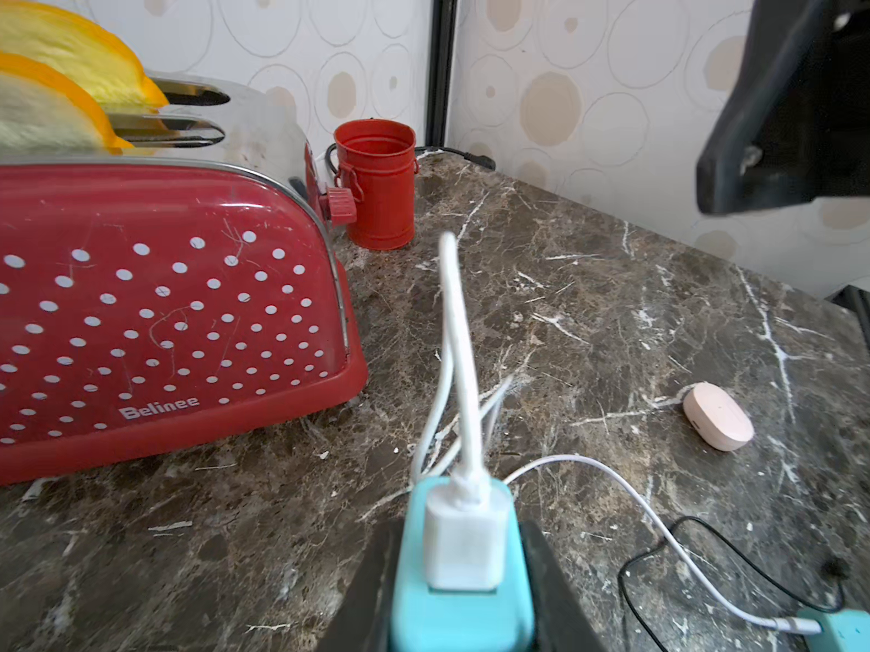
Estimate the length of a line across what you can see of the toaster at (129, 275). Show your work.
True span ~ 18.9 cm
Edge pixels: (103, 152), (167, 450)
Span in the image = sqrt((167 - 103)**2 + (450 - 152)**2) = 305 px
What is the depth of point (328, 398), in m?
0.302
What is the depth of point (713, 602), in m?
0.262
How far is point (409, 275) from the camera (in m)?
0.453
